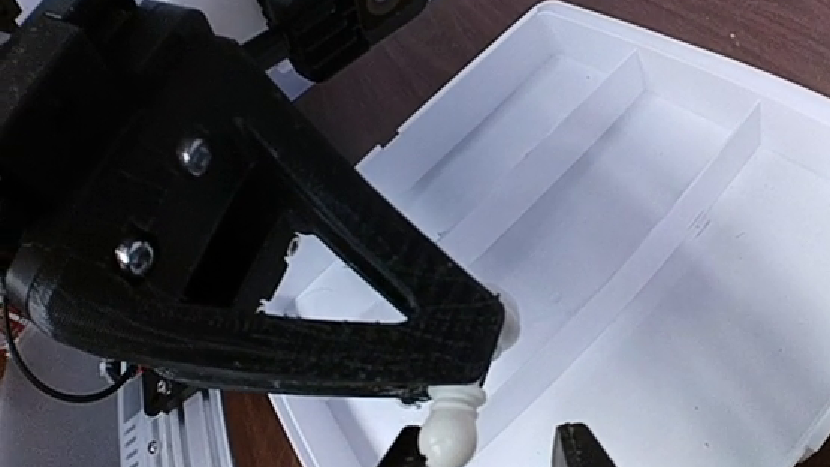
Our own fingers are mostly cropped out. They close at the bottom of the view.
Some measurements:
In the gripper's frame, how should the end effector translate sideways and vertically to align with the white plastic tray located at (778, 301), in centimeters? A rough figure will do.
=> 12 centimeters to the right, then 4 centimeters down.
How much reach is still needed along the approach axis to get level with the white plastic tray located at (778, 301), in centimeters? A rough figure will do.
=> 9 centimeters.
